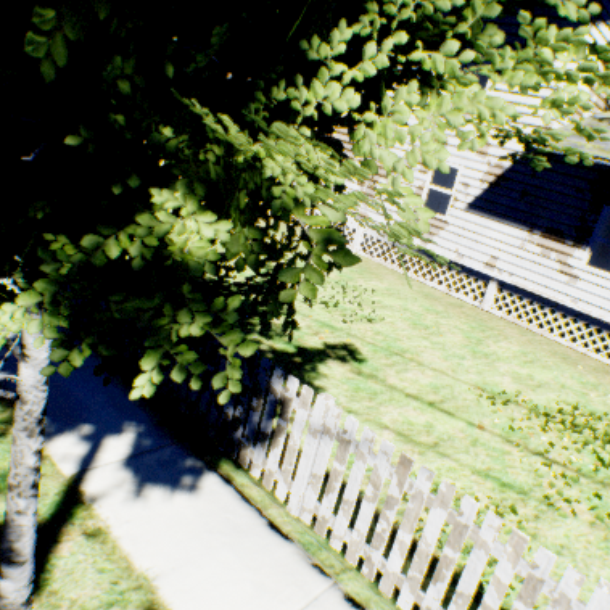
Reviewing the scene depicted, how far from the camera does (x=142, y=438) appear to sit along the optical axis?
216 inches

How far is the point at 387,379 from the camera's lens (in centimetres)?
839

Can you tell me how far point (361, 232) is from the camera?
55.6 feet

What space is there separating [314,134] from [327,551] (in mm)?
3782

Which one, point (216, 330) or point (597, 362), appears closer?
point (216, 330)

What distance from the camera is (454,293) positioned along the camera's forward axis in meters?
14.7

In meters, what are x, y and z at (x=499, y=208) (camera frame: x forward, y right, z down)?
(13.50, 5.33, -2.62)

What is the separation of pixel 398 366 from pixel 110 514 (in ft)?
18.5

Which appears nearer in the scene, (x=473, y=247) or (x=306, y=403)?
(x=306, y=403)

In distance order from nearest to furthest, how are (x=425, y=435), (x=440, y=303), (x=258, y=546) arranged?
1. (x=258, y=546)
2. (x=425, y=435)
3. (x=440, y=303)

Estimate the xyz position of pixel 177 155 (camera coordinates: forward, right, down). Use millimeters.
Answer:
(1831, -427, -515)

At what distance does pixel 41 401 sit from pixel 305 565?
2.54 m

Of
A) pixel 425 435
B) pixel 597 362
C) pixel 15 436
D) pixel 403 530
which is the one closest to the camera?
pixel 15 436

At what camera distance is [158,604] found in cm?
377

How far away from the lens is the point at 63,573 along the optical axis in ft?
12.7

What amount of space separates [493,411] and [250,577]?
5259 millimetres

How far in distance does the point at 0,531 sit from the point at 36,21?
3.96 metres

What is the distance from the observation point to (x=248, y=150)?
153 centimetres

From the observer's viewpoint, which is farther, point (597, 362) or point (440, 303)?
point (440, 303)

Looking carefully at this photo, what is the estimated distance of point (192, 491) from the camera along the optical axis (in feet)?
16.1

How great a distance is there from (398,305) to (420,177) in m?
4.71

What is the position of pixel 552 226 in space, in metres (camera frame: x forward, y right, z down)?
(12.55, 6.36, -2.01)

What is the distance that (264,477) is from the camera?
5211 mm
